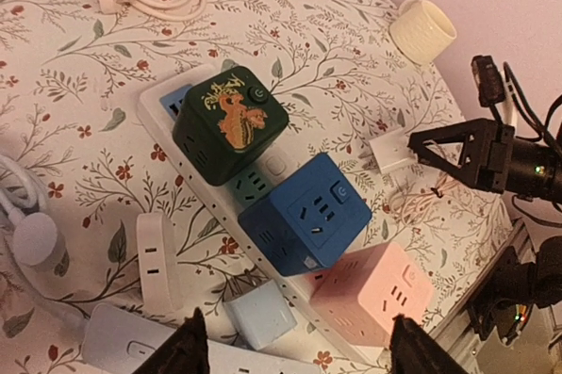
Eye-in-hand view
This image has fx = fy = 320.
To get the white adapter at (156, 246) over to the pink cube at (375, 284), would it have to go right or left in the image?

Right

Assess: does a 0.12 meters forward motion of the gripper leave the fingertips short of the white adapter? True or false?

False

